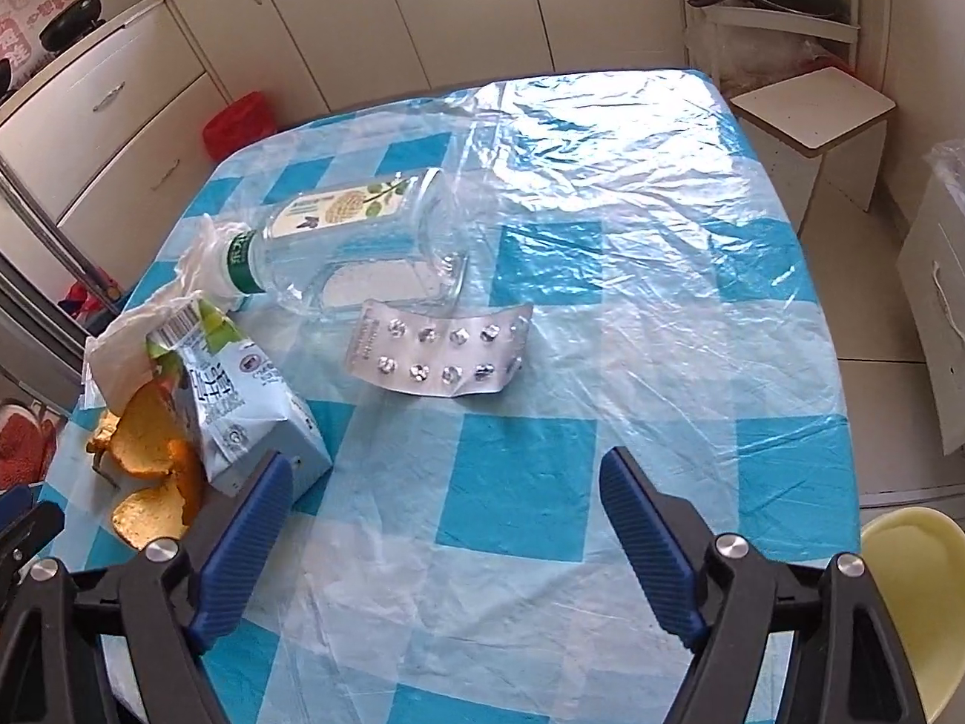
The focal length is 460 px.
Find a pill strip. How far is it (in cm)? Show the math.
Position in the image: (440, 352)
Opposite edges: (349, 346), (524, 352)
Span in pixels = √((524 − 349)² + (352 − 346)²) = 175 px
Actual span ≈ 7.9 cm
Distance = focal length × actual span / span in pixels = 460 × 7.9 / 175 = 20.8 cm
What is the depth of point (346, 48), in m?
1.131
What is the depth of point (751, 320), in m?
0.167
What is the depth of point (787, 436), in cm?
13.5
